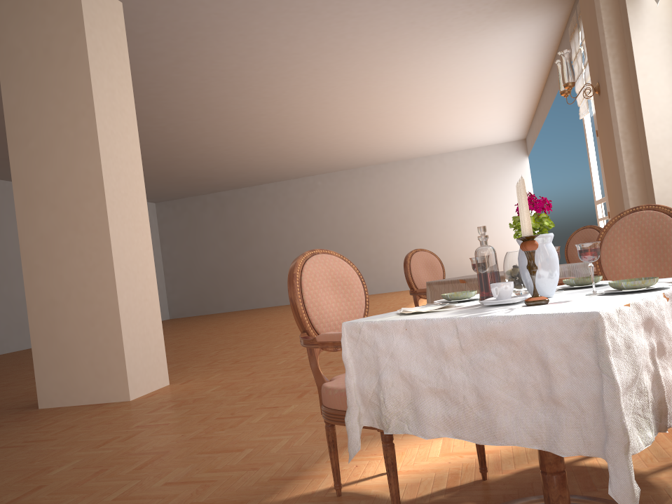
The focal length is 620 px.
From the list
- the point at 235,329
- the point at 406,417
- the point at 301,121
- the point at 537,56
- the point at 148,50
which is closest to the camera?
the point at 406,417

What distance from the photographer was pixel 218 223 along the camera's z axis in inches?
814

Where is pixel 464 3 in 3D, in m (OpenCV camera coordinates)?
(1.64, -3.16, 7.93)

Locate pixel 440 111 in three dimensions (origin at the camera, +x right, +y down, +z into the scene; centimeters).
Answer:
(226, -305, 1352)

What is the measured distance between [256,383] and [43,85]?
3.12 m

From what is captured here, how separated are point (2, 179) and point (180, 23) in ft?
30.2

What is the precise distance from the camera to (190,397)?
490 centimetres

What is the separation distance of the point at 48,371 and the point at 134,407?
1.06 m

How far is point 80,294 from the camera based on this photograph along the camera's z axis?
17.1 ft

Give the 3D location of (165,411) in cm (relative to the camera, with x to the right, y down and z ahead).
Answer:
(-123, 114, 445)

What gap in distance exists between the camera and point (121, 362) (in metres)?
5.11

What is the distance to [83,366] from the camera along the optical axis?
17.1 feet

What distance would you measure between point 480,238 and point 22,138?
4813 millimetres

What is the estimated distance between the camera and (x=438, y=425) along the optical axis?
159 cm

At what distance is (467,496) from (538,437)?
87 centimetres

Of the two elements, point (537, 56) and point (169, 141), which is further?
point (169, 141)

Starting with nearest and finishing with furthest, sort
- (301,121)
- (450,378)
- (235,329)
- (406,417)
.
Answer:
(450,378)
(406,417)
(235,329)
(301,121)

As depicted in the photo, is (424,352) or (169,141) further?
(169,141)

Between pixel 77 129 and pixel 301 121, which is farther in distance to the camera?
pixel 301 121

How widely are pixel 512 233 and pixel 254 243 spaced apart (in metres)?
8.16

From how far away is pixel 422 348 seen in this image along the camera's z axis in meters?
1.62

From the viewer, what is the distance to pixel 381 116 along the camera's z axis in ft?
43.5

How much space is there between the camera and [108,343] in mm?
5143
